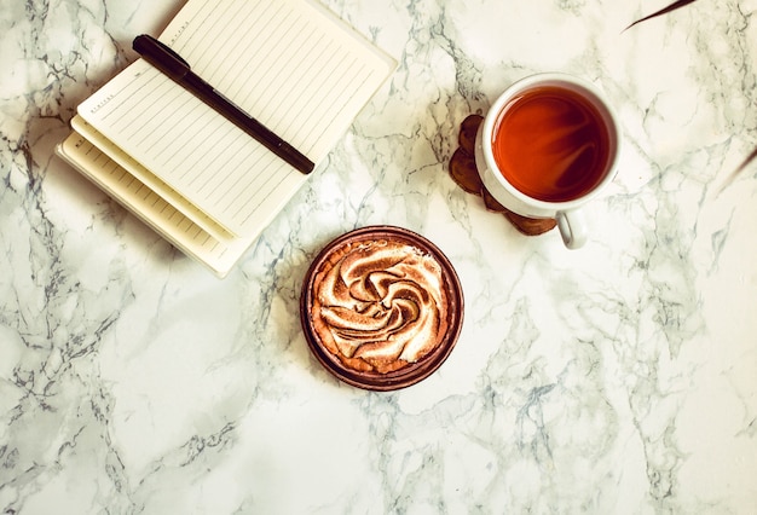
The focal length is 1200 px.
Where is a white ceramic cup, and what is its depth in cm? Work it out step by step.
Pixel: (531, 203)
Edge pixels: (542, 74), (567, 247)
Apparent span = √((567 - 542)² + (247 - 74)²) = 175 px
Physical span ≈ 10.7 cm
Distance = focal length × physical span / apparent span = 1200 × 10.7 / 175 = 73.4 cm
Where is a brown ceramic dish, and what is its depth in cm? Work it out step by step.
Pixel: (381, 307)
Edge pixels: (358, 229), (404, 387)
Apparent span = √((404 - 358)² + (387 - 229)²) = 165 px
Physical span ≈ 10.6 cm
Distance = focal length × physical span / apparent span = 1200 × 10.6 / 165 = 77.1 cm
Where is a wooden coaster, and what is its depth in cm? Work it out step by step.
Pixel: (475, 184)
Edge pixels: (457, 139), (531, 235)
Apparent span = √((531 - 457)² + (235 - 139)²) = 121 px
Physical span ≈ 7.9 cm
Distance = focal length × physical span / apparent span = 1200 × 7.9 / 121 = 78.3 cm
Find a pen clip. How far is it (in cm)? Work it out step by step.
Pixel: (161, 56)
Edge pixels: (134, 38), (185, 74)
Apparent span = √((185 - 134)² + (74 - 38)²) = 62 px
Physical span ≈ 3.9 cm
Distance = focal length × physical span / apparent span = 1200 × 3.9 / 62 = 75.5 cm
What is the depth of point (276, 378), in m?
0.779
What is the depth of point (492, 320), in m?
0.795
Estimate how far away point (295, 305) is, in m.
0.784
